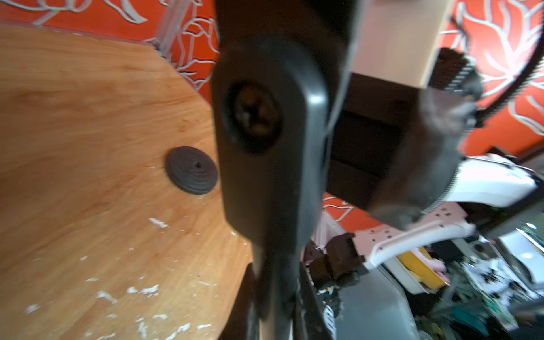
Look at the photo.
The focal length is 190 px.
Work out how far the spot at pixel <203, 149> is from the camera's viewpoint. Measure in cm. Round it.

Approximately 48 cm.

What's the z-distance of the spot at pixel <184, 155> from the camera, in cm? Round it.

Around 40 cm.

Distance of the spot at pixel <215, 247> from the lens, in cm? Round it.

Depth: 35 cm.

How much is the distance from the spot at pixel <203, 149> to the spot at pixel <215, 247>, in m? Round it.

0.24 m or so.

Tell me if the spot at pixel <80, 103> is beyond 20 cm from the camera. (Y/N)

Y

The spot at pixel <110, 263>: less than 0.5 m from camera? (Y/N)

Y

